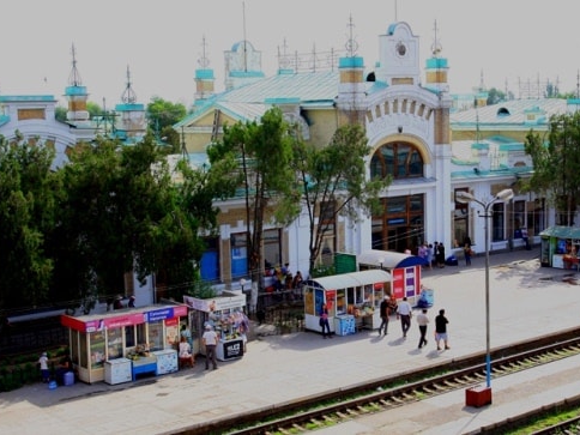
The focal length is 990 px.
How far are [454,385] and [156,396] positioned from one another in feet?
24.6

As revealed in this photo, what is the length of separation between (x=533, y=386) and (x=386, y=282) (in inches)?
359

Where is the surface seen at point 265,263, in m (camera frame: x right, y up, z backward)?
(-0.92, -1.72, -37.58)

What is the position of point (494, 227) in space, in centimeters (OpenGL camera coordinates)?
(998, -47, -4801)

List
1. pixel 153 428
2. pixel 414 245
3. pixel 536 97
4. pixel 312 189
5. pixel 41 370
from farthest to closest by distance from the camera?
pixel 536 97 > pixel 414 245 > pixel 312 189 > pixel 41 370 > pixel 153 428

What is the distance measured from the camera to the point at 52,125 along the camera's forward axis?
31.1 metres

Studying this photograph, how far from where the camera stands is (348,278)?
31.2m

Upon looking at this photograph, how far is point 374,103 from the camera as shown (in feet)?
134

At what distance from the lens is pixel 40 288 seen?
85.4 feet

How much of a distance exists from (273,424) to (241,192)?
588 inches

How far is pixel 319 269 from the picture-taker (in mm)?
35123

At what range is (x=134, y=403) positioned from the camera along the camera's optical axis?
78.0 feet

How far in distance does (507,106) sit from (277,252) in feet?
102

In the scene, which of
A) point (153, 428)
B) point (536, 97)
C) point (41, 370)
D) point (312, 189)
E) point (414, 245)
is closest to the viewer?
point (153, 428)

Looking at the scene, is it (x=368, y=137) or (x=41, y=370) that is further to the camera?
(x=368, y=137)

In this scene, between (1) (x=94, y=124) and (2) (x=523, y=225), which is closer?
(1) (x=94, y=124)

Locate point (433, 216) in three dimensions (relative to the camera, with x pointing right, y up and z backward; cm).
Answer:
(636, 5, -4380)

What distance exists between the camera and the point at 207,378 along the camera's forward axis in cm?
2602

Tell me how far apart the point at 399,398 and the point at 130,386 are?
22.4 ft

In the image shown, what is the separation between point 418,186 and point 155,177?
652 inches

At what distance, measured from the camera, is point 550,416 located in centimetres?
2249

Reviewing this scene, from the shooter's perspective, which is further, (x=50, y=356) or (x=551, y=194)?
(x=551, y=194)

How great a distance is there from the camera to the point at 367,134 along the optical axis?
40885 mm
